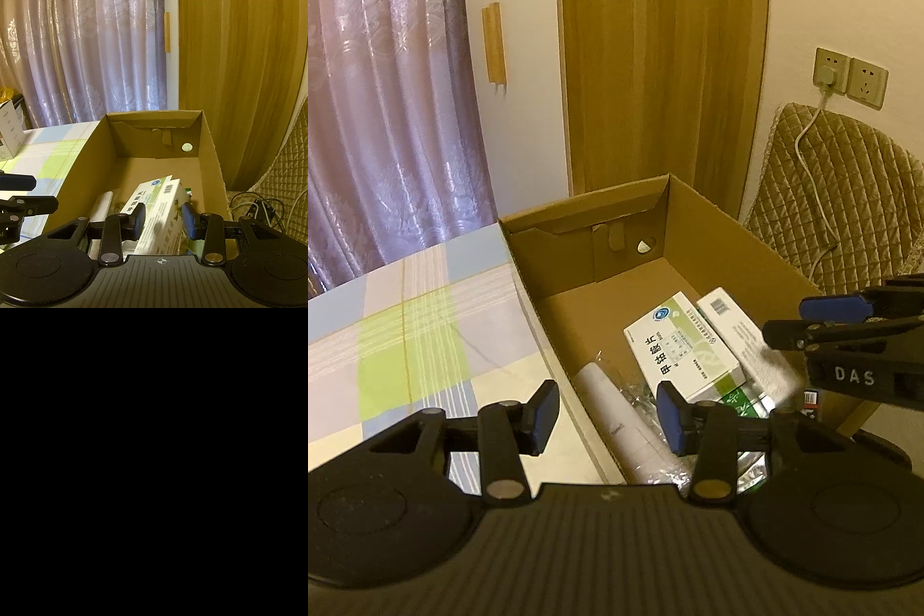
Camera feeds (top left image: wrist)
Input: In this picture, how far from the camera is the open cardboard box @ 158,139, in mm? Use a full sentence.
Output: The camera depth at the open cardboard box @ 158,139 is 402 millimeters.
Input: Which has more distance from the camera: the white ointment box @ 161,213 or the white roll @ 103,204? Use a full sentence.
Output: Ranking the white roll @ 103,204 and the white ointment box @ 161,213 by depth, the farther comes out as the white roll.
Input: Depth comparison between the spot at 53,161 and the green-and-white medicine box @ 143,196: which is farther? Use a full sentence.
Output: Of the spot at 53,161 and the green-and-white medicine box @ 143,196, the more distant from the viewpoint is the spot at 53,161.
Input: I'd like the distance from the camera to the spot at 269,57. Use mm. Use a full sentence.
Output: From where the picture was taken, the spot at 269,57 is about 445 millimeters away.
